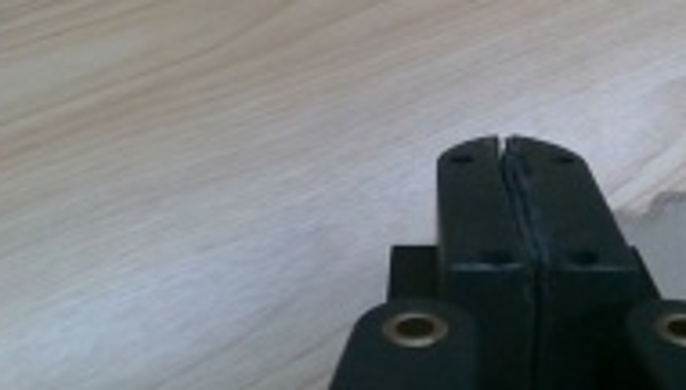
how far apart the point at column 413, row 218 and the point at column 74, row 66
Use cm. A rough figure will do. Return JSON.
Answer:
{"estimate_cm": 8}
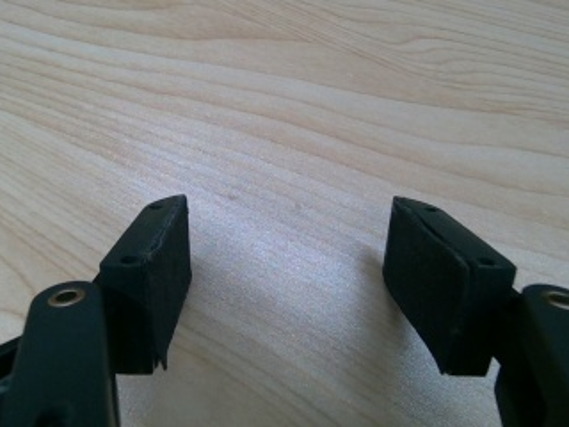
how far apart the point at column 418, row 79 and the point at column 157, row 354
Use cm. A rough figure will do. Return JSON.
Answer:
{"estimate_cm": 13}
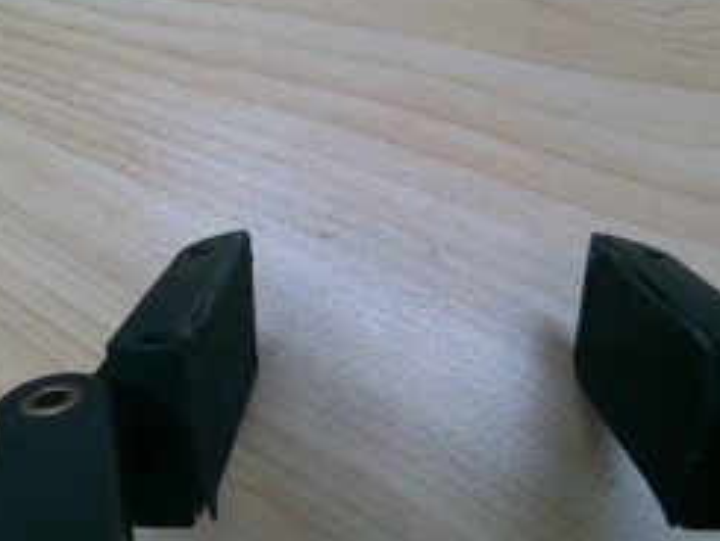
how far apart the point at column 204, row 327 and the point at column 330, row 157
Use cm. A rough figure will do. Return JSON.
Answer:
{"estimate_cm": 7}
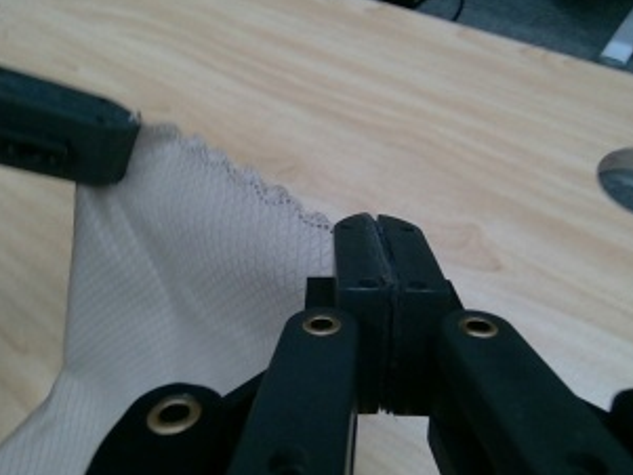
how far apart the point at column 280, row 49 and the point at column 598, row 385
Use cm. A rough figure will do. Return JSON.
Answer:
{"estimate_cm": 29}
